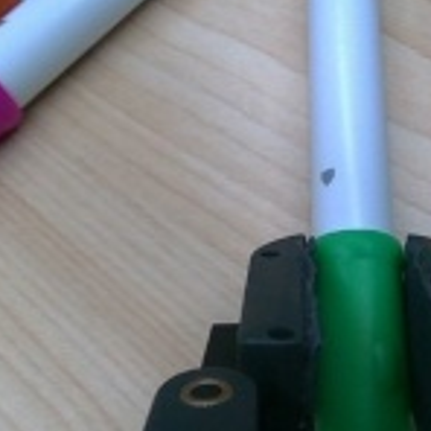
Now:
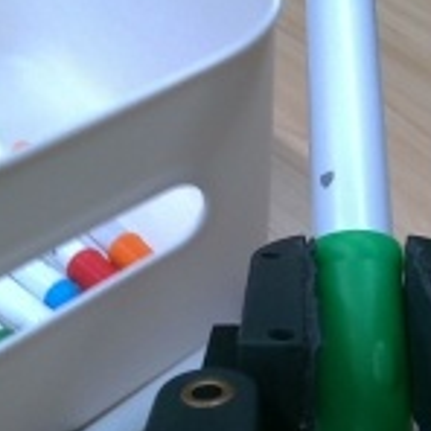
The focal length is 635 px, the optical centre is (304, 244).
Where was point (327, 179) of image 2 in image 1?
moved
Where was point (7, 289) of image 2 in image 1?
out of view
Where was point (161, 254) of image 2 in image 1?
out of view
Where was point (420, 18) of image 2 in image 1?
out of view
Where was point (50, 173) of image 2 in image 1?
out of view
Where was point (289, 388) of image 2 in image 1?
on the gripper
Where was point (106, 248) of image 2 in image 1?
out of view
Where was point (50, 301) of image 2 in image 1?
out of view
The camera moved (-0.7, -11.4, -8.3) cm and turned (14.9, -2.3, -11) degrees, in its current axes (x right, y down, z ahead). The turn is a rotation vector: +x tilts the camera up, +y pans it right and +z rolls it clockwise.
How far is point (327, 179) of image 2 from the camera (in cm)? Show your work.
Match in image 1: it moved, so can't triangulate
Estimated depth ~ 10.5 cm
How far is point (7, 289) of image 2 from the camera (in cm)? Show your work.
Match in image 1: out of view, so can't triangulate
Estimated depth ~ 26.7 cm
